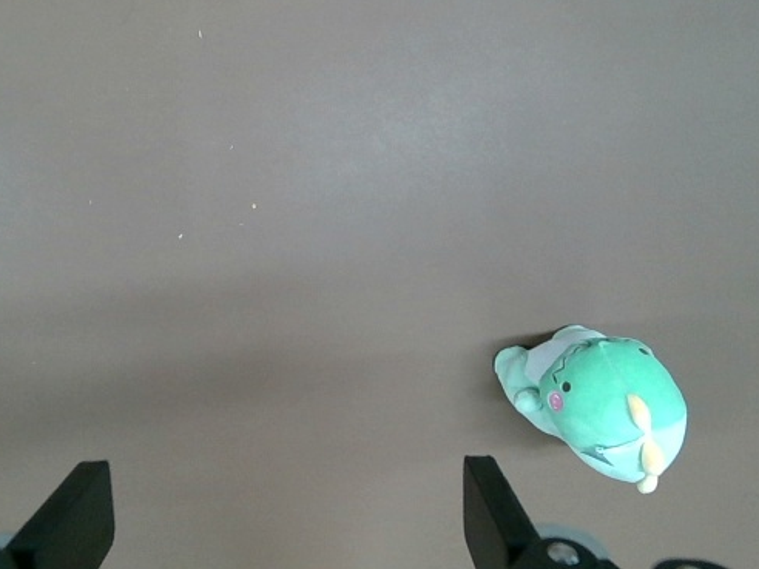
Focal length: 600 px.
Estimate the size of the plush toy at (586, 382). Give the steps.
True span ~ 15.2 cm
Opposite edges: (536, 346), (678, 450)
Apparent span = sqrt((678 - 536)**2 + (450 - 346)**2) = 176 px
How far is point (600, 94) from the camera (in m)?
0.595
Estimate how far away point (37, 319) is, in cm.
61.8
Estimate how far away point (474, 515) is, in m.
0.146
